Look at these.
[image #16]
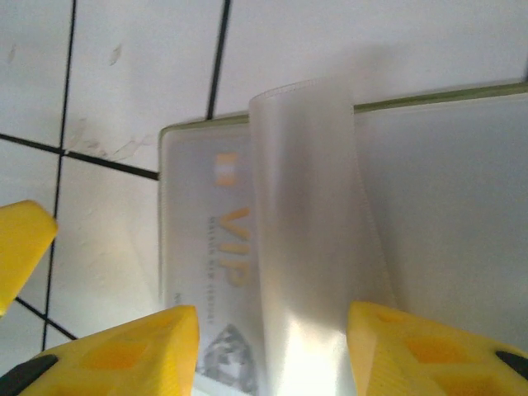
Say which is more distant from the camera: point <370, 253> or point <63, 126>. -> point <63, 126>
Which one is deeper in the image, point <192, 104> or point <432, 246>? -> point <192, 104>
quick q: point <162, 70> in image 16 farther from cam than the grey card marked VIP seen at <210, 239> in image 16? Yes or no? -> yes
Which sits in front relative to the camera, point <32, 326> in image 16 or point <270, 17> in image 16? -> point <270, 17> in image 16
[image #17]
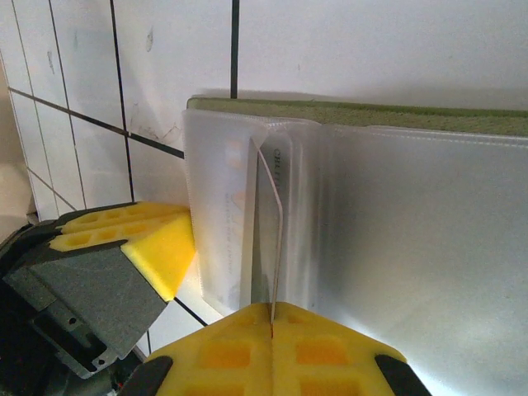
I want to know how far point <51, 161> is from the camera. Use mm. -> 336 mm
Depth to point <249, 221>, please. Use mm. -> 117 mm
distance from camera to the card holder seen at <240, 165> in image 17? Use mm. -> 117 mm
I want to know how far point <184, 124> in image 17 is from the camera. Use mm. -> 140 mm
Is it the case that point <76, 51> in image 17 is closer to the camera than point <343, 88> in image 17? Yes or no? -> no
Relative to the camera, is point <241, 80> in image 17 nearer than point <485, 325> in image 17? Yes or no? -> no
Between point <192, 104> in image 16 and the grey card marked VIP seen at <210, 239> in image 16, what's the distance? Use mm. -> 56 mm
